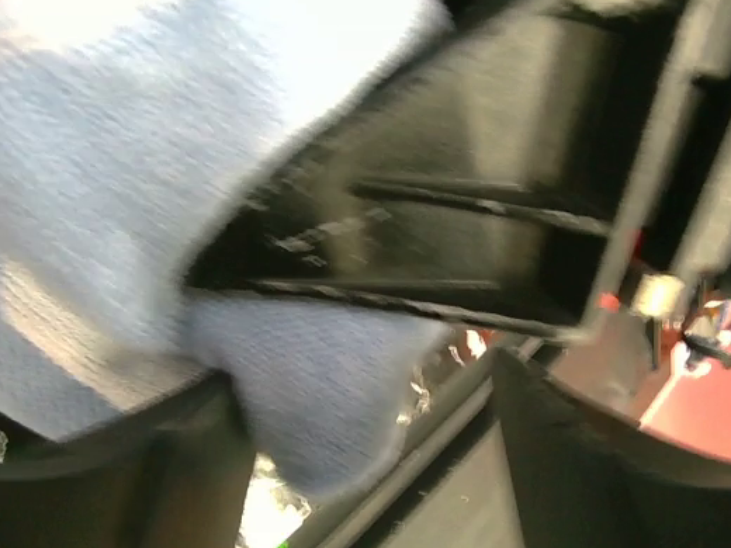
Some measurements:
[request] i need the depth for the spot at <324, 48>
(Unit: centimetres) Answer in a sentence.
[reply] The range from the camera to the spot at <324, 48> is 9.5 centimetres.
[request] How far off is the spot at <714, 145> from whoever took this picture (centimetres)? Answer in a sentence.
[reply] From the lens, the spot at <714, 145> is about 9.5 centimetres away.
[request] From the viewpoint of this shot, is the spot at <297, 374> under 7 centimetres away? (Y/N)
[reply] N.
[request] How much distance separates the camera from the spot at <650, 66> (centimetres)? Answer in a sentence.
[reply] The estimated depth of the spot at <650, 66> from the camera is 8.9 centimetres.
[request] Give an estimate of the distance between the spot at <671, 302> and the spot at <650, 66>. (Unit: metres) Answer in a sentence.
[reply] Going straight from the spot at <671, 302> to the spot at <650, 66> covers 0.046 metres.
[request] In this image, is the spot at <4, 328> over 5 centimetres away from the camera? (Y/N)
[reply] Y.
